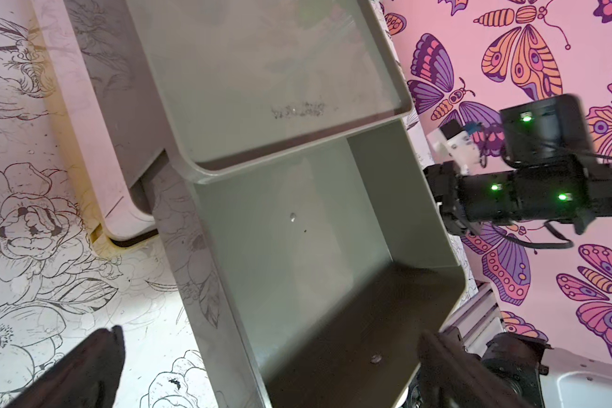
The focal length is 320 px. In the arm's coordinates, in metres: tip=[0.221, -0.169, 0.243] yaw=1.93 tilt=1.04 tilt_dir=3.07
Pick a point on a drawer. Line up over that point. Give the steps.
Drawer: pixel (298, 265)
Where the gripper would land: (111, 334)
Gap right in the image ≈ 0.081 m
Gap up in the image ≈ 0.041 m
Image right, in the arm's axes = (cos(yaw), sin(yaw)) = (cos(1.93), sin(1.93)) = (-0.352, 0.936)
Image up, in the arm's axes = (-sin(yaw), cos(yaw)) = (-0.936, -0.352)
Move = gap right × image right + gap up × image up = 0.081 × (-0.352, 0.936) + 0.041 × (-0.936, -0.352) = (-0.067, 0.061) m
Target = tip + move = (0.221, -0.169) + (-0.067, 0.061) = (0.154, -0.108) m
Length of the move = √((-0.067)² + 0.061²) = 0.091 m
Lined up already (within 0.02 m)? 0.091 ≥ 0.02, so no
